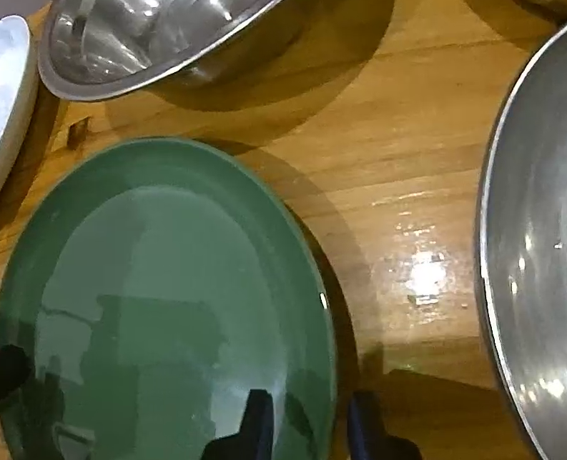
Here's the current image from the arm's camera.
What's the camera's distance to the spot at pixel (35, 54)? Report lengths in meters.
about 0.217 metres

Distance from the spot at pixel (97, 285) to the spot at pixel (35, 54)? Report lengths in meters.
about 0.153 metres

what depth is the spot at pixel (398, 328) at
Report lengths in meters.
about 0.133 metres

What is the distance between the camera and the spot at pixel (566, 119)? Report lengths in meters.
about 0.074 metres

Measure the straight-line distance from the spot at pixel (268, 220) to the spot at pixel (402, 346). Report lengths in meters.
about 0.059 metres

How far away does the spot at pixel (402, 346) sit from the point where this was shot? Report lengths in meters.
about 0.131 metres

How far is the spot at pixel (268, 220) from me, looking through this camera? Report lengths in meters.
about 0.142 metres

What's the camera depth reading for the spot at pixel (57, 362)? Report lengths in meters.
about 0.179 metres

